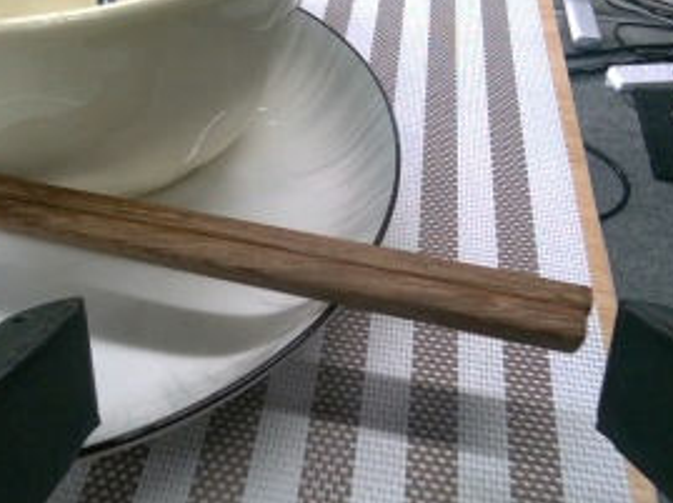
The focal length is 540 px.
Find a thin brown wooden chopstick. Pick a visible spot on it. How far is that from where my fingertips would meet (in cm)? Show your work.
Where the fingertips would meet: pixel (339, 328), depth ≈ 11.2 cm
Thin brown wooden chopstick: pixel (516, 306), depth ≈ 8.6 cm
Ahead = object depth - fingertip depth = 8.6 - 11.2 = -2.6 cm
Right of the fingertips ≈ 2.6 cm
Down from the fingertips ≈ -0.5 cm
Total distance = √(ahead² + right² + down²) = √((-2.6)² + 2.6² + (-0.5)²) = 3.7 cm
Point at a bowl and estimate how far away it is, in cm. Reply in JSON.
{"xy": [48, 88], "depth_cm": 9.7}
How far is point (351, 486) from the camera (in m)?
0.116
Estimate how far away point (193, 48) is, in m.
0.103
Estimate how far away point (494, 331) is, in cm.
8.8
